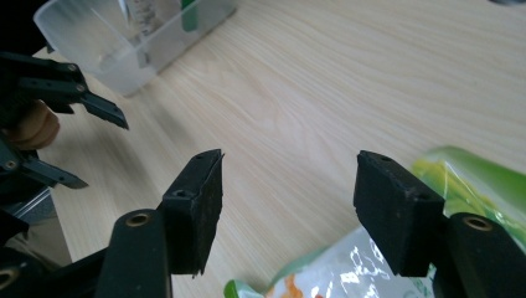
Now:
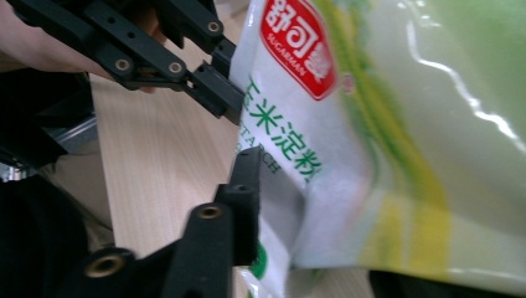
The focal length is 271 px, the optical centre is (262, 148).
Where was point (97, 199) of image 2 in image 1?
[64, 261]
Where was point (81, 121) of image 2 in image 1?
[36, 192]
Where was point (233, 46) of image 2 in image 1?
moved
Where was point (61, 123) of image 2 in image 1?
[16, 198]
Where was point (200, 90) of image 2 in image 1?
moved
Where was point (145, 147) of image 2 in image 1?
[98, 201]
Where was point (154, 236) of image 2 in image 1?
hidden
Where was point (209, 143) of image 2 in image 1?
[152, 186]
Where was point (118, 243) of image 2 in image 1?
hidden
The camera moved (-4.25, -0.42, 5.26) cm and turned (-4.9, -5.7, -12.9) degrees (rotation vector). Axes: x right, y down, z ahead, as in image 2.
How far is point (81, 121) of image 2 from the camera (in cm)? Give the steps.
Same point in image 1: (36, 192)
Lens distortion: small
Corrected for the turn = (36, 192) rotated by (4.9, 5.7, 12.9) degrees = (77, 122)
Disparity in x = 77 - 81 = -4 px, too small to triangulate
Depth: about 126.3 cm
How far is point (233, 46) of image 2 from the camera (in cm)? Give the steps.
Same point in image 1: it moved, so can't triangulate
Depth: about 14.4 cm
